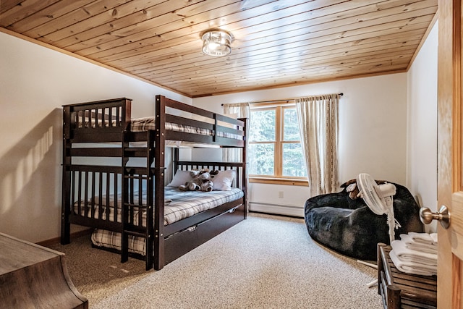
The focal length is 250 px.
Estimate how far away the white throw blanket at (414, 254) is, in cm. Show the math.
Edge pixels: (391, 247), (437, 263)
Physical size: about 27.7 cm
Size in pixels = sqrt((437 - 391)^2 + (263 - 247)^2) = 49 px
Distance = focal length * physical size / size in pixels = 250 * 27.7 / 49 = 141.3 cm
